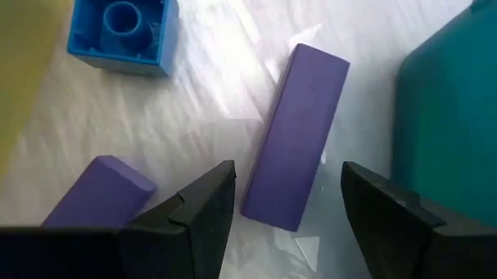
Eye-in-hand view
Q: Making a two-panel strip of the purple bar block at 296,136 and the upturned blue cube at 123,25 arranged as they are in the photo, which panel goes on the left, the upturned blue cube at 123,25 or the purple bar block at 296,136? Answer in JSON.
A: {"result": "the upturned blue cube"}
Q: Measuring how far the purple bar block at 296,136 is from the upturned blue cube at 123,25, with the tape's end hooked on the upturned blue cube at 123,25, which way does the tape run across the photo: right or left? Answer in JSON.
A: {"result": "right"}
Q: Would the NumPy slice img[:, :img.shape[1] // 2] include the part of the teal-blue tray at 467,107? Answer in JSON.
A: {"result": "no"}
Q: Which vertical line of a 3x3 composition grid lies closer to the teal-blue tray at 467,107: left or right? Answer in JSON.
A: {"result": "right"}
